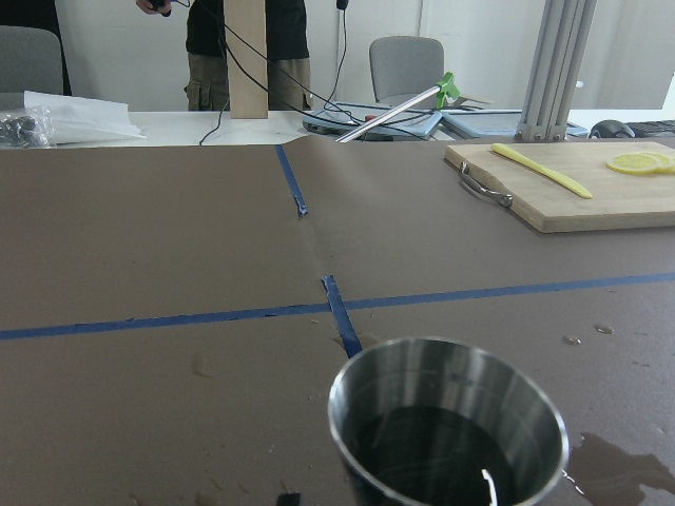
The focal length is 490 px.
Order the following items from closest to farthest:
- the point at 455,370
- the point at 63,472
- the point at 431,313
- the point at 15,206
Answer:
1. the point at 455,370
2. the point at 63,472
3. the point at 431,313
4. the point at 15,206

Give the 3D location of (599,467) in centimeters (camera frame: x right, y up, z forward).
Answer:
(12.4, -10.0, 23.1)

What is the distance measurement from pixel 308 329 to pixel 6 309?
0.656ft

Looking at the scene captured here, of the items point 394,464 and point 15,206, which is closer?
point 394,464

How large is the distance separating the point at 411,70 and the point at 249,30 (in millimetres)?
1224

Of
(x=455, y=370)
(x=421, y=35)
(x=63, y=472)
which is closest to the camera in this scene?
(x=455, y=370)

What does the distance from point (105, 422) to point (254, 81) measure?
1072mm

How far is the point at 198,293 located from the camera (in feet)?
1.14

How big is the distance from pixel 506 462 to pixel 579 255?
1.044ft

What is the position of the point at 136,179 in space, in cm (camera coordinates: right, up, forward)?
(-22.1, 8.3, 53.8)

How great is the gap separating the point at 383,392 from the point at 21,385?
0.697 ft

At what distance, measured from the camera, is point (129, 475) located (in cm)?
21.8

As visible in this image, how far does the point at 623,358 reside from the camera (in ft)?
0.99

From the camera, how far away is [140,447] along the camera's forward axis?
0.760ft

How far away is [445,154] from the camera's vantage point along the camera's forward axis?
0.65m

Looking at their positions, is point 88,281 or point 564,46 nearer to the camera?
point 88,281

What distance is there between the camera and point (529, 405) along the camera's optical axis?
14.6 centimetres

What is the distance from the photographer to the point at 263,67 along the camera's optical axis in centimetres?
118.3

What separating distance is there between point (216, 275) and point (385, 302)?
0.421 feet

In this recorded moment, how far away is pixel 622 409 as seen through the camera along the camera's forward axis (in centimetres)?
26.5

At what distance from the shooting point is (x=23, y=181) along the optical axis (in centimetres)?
52.1

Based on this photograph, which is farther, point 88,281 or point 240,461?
point 88,281

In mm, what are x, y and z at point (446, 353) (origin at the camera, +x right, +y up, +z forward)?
(36, -32, 161)
